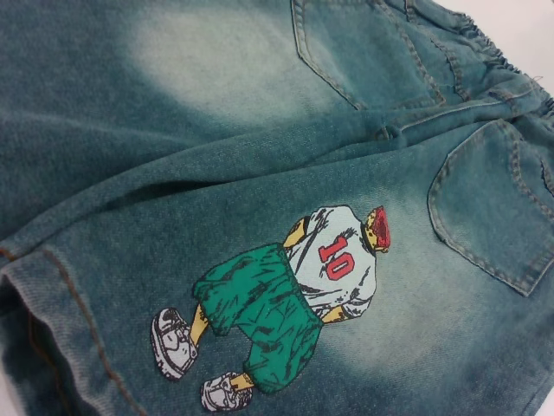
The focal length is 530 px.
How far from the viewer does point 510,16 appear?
651mm

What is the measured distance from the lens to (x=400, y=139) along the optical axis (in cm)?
33.0

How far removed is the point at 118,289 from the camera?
0.645ft

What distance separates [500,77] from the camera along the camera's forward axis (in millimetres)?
494

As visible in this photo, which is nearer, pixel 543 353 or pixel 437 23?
pixel 543 353

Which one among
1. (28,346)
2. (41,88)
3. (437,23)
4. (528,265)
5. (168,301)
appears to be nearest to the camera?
(28,346)

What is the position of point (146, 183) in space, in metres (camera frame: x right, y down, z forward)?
(-0.050, -0.011, 0.213)

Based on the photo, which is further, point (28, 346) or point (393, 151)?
point (393, 151)

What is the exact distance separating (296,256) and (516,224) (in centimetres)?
21.9

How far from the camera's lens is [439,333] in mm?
292

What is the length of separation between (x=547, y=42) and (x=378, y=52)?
37.8 centimetres

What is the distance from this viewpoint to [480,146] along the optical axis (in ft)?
1.312

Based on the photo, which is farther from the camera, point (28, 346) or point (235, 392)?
point (235, 392)

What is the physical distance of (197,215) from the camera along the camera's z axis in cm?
22.5

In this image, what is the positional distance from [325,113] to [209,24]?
0.301 ft

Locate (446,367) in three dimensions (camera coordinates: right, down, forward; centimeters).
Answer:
(9.2, 8.2, 28.0)

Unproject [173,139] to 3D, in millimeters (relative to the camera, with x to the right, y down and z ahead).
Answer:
(-49, -36, 264)

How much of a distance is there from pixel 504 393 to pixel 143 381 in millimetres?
201

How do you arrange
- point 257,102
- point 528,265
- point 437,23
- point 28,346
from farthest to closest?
point 437,23, point 528,265, point 257,102, point 28,346

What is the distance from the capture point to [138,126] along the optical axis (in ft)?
0.845

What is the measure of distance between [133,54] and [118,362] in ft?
0.543

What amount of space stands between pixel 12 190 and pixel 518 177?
37.5 centimetres

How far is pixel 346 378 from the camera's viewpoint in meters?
0.245
